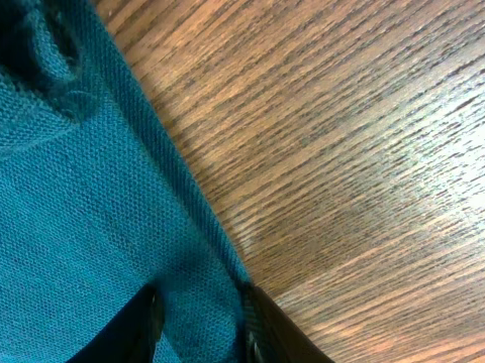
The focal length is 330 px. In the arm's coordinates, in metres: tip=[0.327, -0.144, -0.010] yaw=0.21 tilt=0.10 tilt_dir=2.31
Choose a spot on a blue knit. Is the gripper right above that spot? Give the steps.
Blue knit: at (46, 210)
Spot straight below the gripper: (201, 300)
Gap right in the picture ≈ -0.043 m
Gap up in the picture ≈ 0.027 m
Picture right, in the arm's axes = (cos(yaw), sin(yaw)) = (cos(0.21), sin(0.21)) = (0.978, 0.208)
Picture up, in the arm's axes = (-sin(yaw), cos(yaw)) = (-0.208, 0.978)
Move = gap right × picture right + gap up × picture up = -0.043 × (0.978, 0.208) + 0.027 × (-0.208, 0.978) = (-0.048, 0.017) m
New position = tip + move = (0.327, -0.144) + (-0.048, 0.017) = (0.279, -0.127) m
Distance to move = √((-0.048)² + 0.017²) = 0.051 m
Lined up (within 0.02 m)? 0.051 ≥ 0.02, so no
